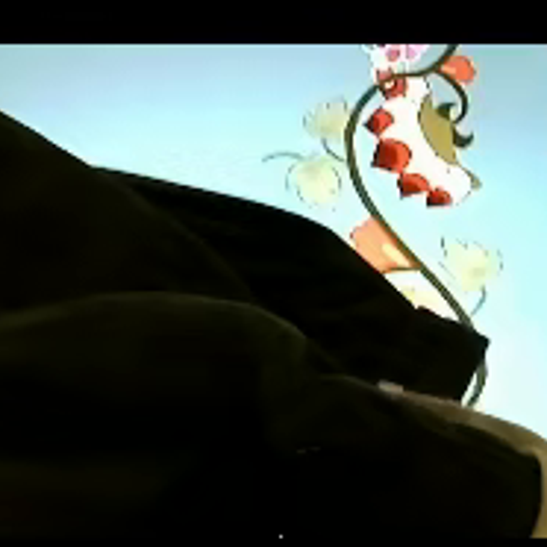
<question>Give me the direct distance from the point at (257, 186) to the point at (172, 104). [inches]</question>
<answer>Approximately 3.6 inches</answer>
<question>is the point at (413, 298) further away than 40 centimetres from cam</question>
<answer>Yes</answer>
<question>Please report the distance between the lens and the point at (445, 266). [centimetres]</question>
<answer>Approximately 51.3 centimetres</answer>
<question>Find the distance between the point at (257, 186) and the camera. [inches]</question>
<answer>Approximately 20.5 inches</answer>
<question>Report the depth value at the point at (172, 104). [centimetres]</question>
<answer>Approximately 53.0 centimetres</answer>
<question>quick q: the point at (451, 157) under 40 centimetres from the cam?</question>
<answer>No</answer>
